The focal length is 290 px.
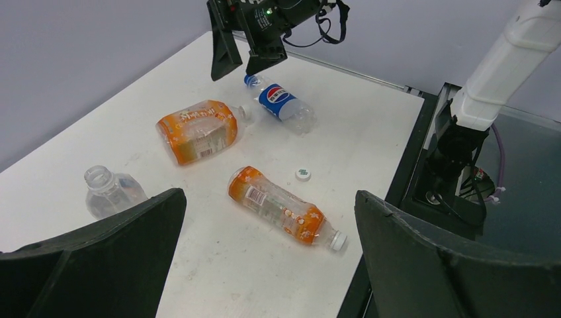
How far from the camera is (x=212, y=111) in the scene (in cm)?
58.9

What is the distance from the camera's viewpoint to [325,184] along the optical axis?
1.862 ft

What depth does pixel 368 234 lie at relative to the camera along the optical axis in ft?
0.421

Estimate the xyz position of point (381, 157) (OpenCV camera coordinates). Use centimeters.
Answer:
(22.0, -1.1, 61.3)

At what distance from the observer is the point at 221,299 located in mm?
435

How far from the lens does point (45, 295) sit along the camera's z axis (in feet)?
0.203

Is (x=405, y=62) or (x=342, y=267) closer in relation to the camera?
(x=342, y=267)

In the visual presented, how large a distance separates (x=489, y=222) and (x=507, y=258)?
0.566m

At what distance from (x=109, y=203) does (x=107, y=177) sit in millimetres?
34

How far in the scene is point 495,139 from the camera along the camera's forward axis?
0.642 metres

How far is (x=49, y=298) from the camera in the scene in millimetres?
63

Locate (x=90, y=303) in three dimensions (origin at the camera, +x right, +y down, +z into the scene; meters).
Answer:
(-0.051, 0.038, 0.076)

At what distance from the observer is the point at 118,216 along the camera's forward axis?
0.102 metres

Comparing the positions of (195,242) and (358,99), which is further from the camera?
(358,99)

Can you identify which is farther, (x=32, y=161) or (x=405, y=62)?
(x=405, y=62)

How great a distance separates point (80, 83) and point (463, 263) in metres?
0.805

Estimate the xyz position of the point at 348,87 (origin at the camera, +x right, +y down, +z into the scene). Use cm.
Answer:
(18.4, -19.8, 75.9)

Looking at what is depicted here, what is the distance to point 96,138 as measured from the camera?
2.097 feet

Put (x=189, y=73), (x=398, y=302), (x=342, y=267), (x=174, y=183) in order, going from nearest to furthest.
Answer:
1. (x=398, y=302)
2. (x=342, y=267)
3. (x=174, y=183)
4. (x=189, y=73)

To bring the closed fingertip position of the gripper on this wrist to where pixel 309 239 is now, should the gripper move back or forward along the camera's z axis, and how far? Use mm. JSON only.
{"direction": "forward", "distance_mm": 308}

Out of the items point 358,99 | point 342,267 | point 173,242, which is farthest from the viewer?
point 358,99

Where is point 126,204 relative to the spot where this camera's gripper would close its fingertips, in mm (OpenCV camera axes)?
(-196, 38, 227)

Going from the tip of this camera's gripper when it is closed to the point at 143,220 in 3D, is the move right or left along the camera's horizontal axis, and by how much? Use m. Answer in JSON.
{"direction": "left", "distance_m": 0.045}

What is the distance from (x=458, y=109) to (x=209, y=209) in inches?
17.98

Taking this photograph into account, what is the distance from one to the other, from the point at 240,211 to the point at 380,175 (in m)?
0.289

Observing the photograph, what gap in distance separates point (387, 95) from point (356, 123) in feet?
0.466

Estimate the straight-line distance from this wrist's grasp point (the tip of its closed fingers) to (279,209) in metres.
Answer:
0.328
